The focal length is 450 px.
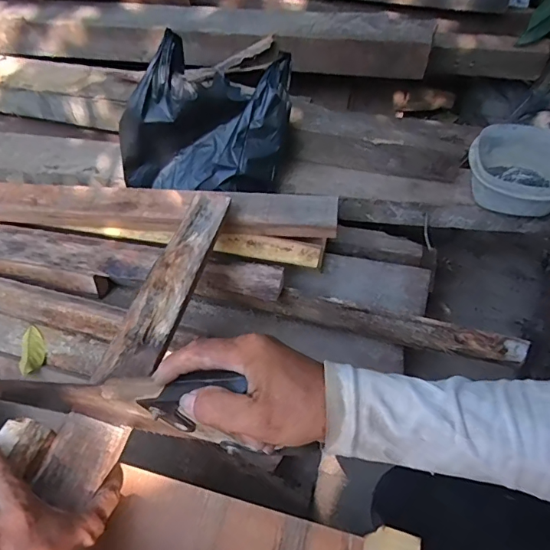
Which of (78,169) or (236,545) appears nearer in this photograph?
(236,545)

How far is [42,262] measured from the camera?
2.607 feet

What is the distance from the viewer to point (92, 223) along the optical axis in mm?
807

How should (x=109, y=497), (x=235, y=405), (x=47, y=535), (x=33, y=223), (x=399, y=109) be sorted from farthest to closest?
1. (x=399, y=109)
2. (x=33, y=223)
3. (x=109, y=497)
4. (x=47, y=535)
5. (x=235, y=405)

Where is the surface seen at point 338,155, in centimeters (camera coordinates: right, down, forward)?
(12.1, -22.9, 86.8)

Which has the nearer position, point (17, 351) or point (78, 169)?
point (17, 351)

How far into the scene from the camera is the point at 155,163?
80.9cm

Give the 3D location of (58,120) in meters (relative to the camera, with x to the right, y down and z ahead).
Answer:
(-0.492, -0.351, 1.034)

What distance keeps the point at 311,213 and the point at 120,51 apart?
63.6 cm

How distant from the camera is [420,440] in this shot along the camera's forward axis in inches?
12.36

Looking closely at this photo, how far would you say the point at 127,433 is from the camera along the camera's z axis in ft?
1.537

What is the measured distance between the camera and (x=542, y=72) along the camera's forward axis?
103.3 centimetres

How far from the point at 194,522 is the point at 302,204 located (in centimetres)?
48.9

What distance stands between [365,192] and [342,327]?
26.1cm

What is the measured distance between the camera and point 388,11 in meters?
1.049

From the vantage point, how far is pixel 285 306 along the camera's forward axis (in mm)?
759

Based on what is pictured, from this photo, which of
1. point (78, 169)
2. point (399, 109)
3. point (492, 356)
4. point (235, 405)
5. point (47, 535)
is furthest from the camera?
point (399, 109)

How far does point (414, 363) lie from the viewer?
0.971m

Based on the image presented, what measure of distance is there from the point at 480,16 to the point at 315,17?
378mm

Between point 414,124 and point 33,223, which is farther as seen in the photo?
point 414,124

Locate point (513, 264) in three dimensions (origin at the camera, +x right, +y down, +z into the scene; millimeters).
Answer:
(554, -24, 1057)

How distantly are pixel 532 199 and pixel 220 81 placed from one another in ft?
1.852

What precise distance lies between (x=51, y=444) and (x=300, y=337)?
0.442m
